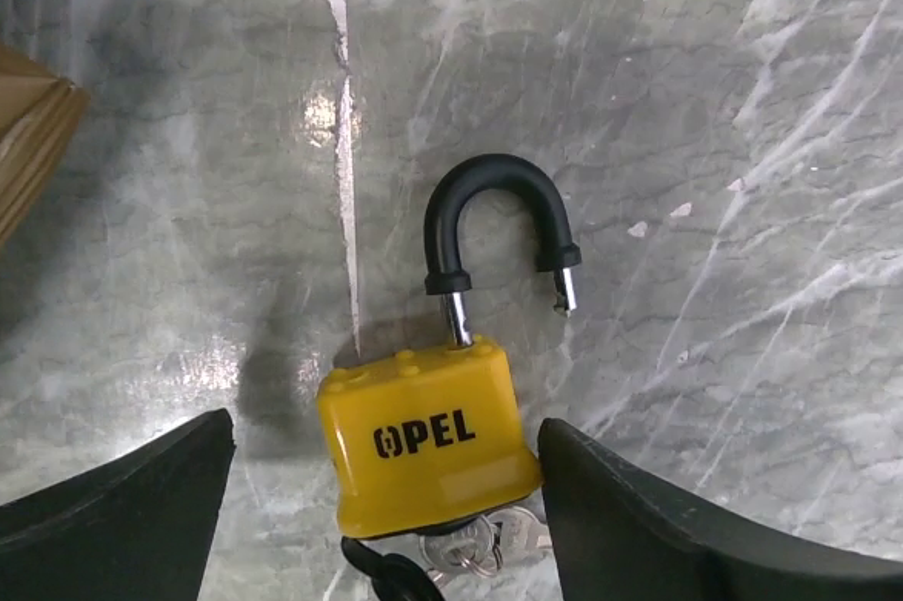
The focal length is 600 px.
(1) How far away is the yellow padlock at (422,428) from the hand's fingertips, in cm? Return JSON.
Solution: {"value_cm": 1.9}
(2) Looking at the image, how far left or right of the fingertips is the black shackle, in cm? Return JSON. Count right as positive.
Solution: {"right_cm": 2.8}
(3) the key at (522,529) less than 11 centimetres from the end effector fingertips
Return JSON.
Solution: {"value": true}
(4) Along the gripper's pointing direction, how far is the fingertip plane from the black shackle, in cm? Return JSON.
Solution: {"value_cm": 3.5}
